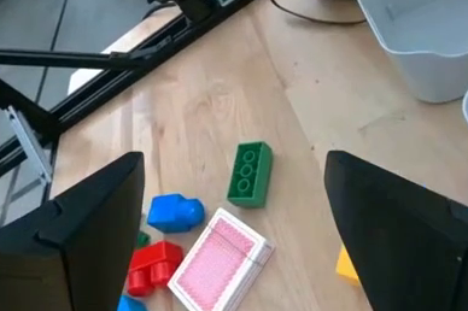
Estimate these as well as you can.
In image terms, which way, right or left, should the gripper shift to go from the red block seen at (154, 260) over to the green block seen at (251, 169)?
right

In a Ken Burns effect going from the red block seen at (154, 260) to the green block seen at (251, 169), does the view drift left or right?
right

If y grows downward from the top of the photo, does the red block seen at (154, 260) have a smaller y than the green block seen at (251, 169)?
no

